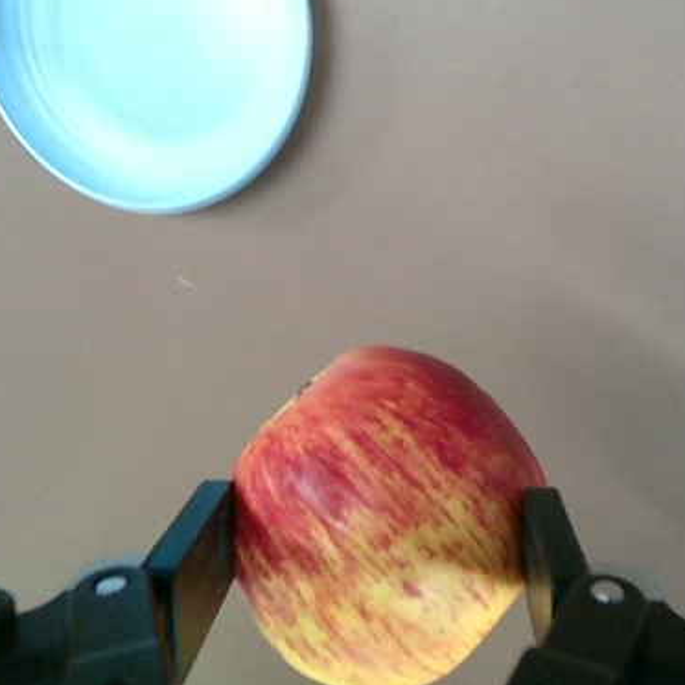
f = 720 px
What depth does the camera see the blue plate at (mm)? Don't use digits.
three hundred ninety-four millimetres

40 millimetres wide hole, the apple pass or not
True or false?
false

Estimate the camera's range to the apple. Answer in mm. Don't use digits.
one hundred thirty-three millimetres

